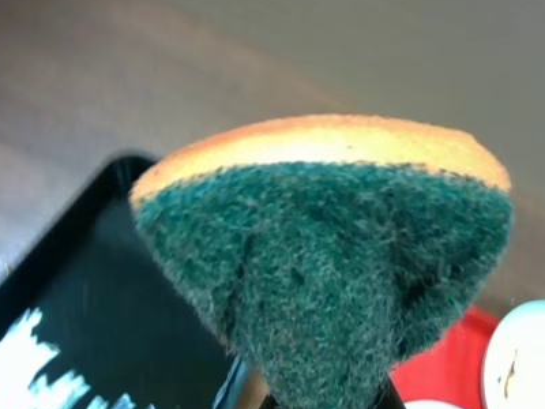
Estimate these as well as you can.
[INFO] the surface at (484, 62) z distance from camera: 18.3 in
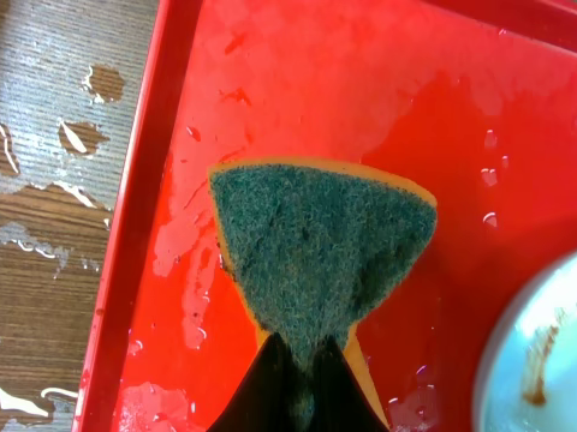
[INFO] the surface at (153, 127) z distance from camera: 6.7 in
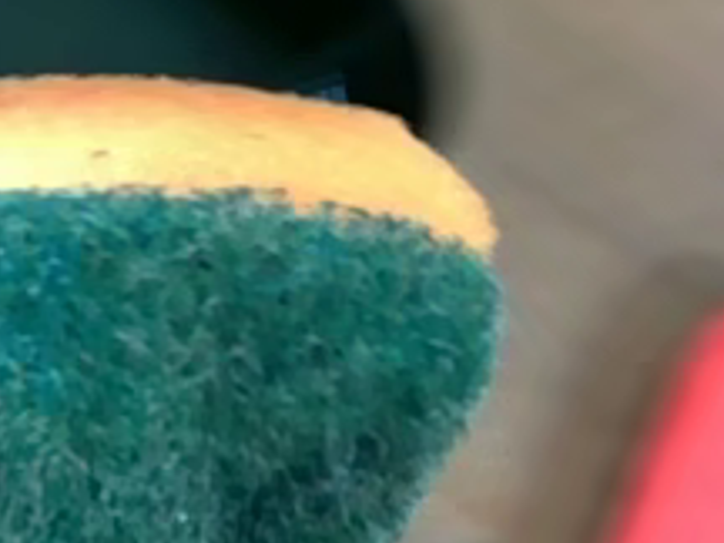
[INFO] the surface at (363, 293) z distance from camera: 2.6 in
